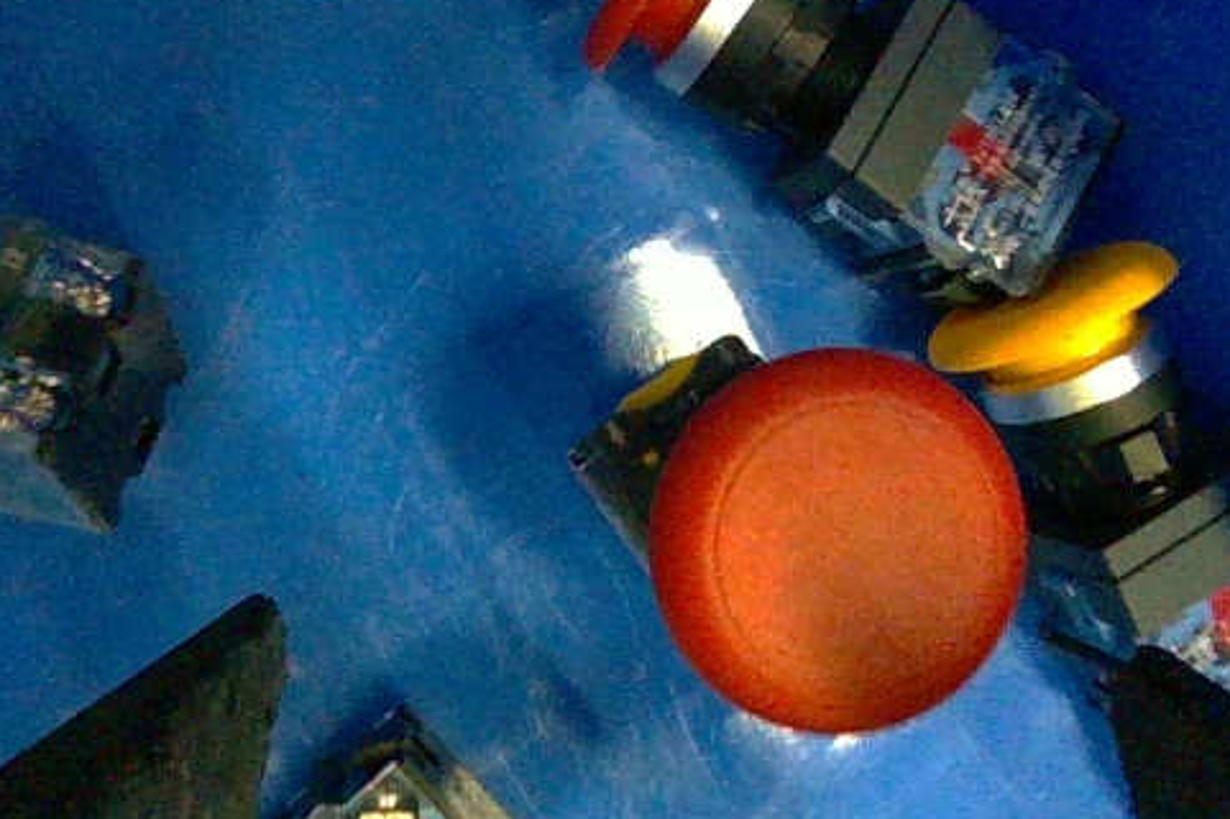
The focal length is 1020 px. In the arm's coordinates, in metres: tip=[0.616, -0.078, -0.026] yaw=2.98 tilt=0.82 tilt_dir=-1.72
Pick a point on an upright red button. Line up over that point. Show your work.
Upright red button: pixel (840, 536)
Going straight down, the gripper lands at: (695, 642)
Offset right in the image ~ 0.011 m
Offset up in the image ~ 0.008 m
Image right, in the arm's axes = (cos(yaw), sin(yaw)) = (cos(2.98), sin(2.98)) = (-0.987, 0.161)
Image up, in the arm's axes = (-sin(yaw), cos(yaw)) = (-0.161, -0.987)
Move = offset right * image right + offset up * image up = 0.011 * (-0.987, 0.161) + 0.008 * (-0.161, -0.987) = (-0.012, -0.006) m
Target = tip + move = (0.616, -0.078) + (-0.012, -0.006) = (0.604, -0.084) m
Length of the move = sqrt((-0.012)**2 + (-0.006)**2) = 0.013 m
Lined up before moving (within 0.02 m)? 0.013 < 0.02, so yes
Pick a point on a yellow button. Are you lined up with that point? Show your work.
Yellow button: pixel (1057, 310)
Going straight down, the gripper lands at: (695, 642)
Offset right in the image ~ 0.054 m
Offset up in the image ~ 0.048 m
Image right, in the arm's axes = (cos(yaw), sin(yaw)) = (cos(2.98), sin(2.98)) = (-0.987, 0.161)
Image up, in the arm's axes = (-sin(yaw), cos(yaw)) = (-0.161, -0.987)
Move = offset right * image right + offset up * image up = 0.054 * (-0.987, 0.161) + 0.048 * (-0.161, -0.987) = (-0.061, -0.039) m
Target = tip + move = (0.616, -0.078) + (-0.061, -0.039) = (0.555, -0.117) m
Length of the move = sqrt((-0.061)**2 + (-0.039)**2) = 0.072 m
Lined up (within 0.02 m)? 0.072 >= 0.02, so no
